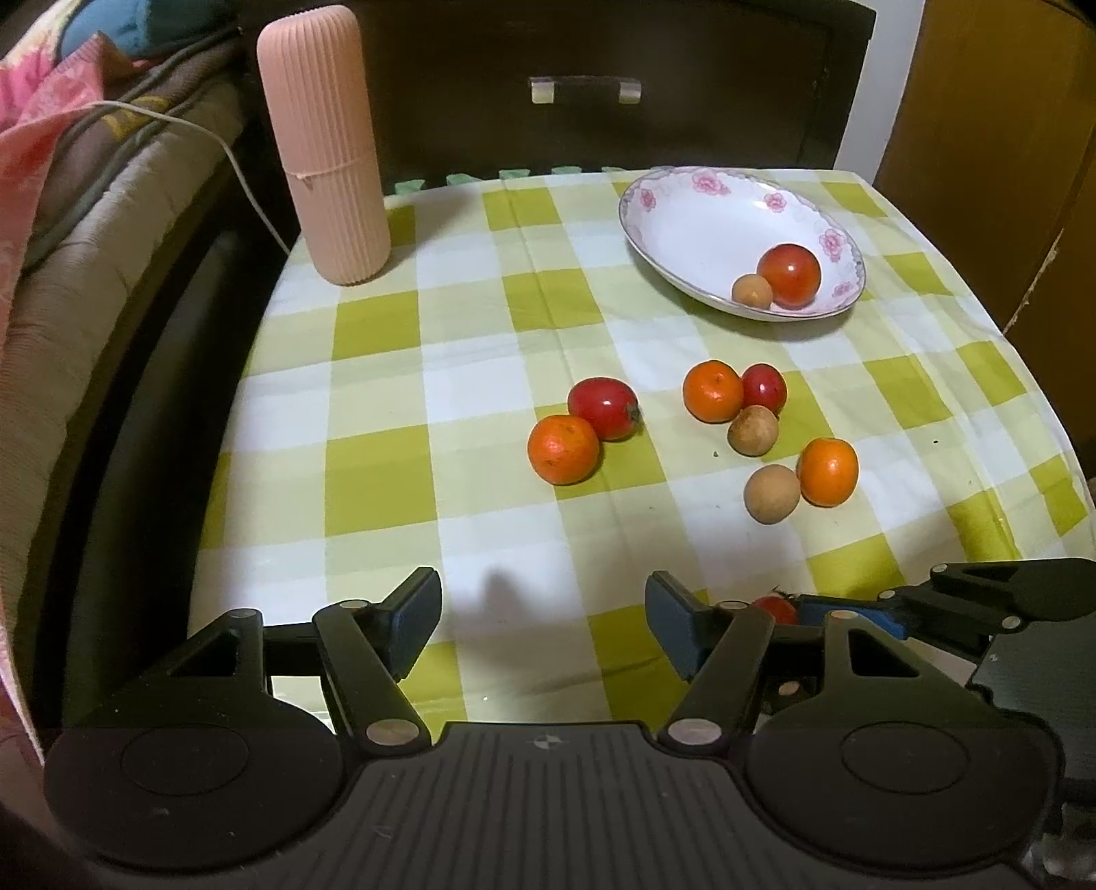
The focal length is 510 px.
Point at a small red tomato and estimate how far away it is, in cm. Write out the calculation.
Location: (607, 403)
Opposite edges: (579, 382), (635, 430)
Size in pixels = √((635 − 579)² + (430 − 382)²) = 74 px
Actual size ≈ 3.5 cm
Distance from the camera = focal length × actual size ÷ size in pixels = 510 × 3.5 ÷ 74 = 24.1 cm
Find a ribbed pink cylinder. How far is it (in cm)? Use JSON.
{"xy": [309, 53], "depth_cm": 17.3}
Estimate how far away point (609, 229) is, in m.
0.35
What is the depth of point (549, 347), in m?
0.29
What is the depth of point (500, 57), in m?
0.30
